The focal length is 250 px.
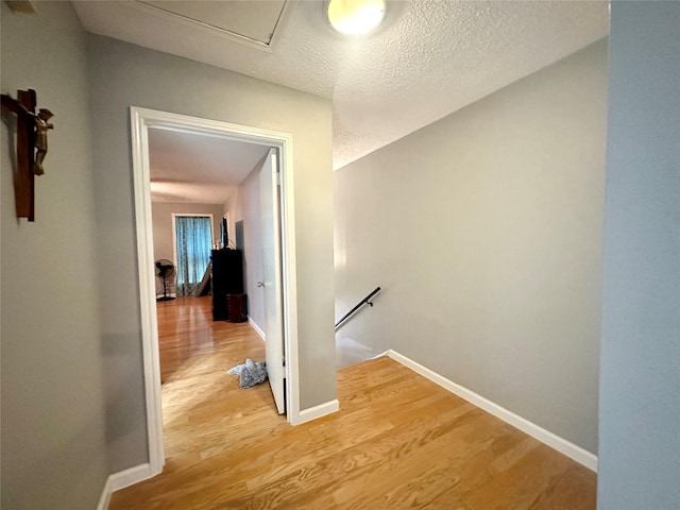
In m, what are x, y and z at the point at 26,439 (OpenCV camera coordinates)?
(-0.90, 0.53, 0.72)

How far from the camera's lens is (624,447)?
0.54 metres

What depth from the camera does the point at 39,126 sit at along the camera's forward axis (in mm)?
727

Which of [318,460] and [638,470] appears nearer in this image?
[638,470]

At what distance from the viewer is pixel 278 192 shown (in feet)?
5.95

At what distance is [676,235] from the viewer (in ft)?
1.51

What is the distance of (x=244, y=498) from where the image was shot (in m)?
1.28

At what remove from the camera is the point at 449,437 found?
1673 millimetres

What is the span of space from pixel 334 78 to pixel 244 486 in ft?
7.97

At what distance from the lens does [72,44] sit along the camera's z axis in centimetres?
108

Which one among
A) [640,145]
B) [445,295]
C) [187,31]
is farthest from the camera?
[445,295]

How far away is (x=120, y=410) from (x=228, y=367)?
1417mm

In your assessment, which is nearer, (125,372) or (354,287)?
(125,372)

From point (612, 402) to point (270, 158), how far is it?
1952 millimetres

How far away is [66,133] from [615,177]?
1.77 m

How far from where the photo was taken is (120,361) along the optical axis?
4.41 ft

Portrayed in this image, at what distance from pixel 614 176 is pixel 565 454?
6.06 ft

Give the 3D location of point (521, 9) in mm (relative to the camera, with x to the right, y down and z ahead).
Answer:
(831, -1128, 1160)

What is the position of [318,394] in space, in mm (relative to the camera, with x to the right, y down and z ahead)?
(-163, 1046, 1894)

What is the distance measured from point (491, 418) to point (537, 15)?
2.42 metres

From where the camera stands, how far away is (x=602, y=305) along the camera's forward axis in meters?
0.55

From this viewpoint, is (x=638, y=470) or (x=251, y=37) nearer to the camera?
(x=638, y=470)

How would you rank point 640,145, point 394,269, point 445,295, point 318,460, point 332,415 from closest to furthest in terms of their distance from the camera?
point 640,145
point 318,460
point 332,415
point 445,295
point 394,269
